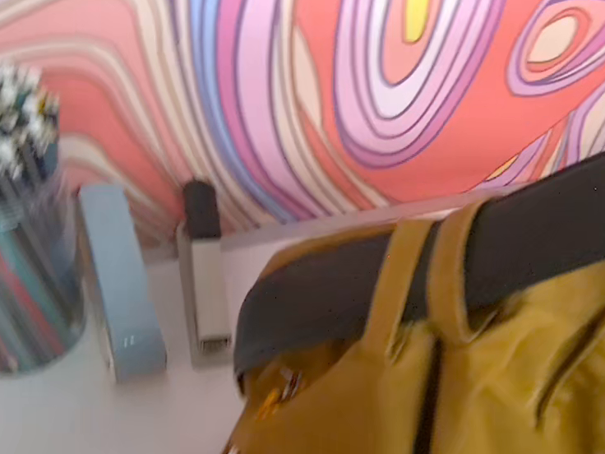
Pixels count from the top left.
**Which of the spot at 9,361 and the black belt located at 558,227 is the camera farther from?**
The spot at 9,361

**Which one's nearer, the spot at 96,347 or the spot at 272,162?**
The spot at 96,347

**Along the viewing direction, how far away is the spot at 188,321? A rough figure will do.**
~0.46 m

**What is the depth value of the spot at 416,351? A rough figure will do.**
~0.17 m

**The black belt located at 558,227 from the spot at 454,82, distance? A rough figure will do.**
~0.46 m

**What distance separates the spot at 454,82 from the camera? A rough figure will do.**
~0.58 m

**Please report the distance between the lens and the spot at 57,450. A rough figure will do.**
~0.39 m

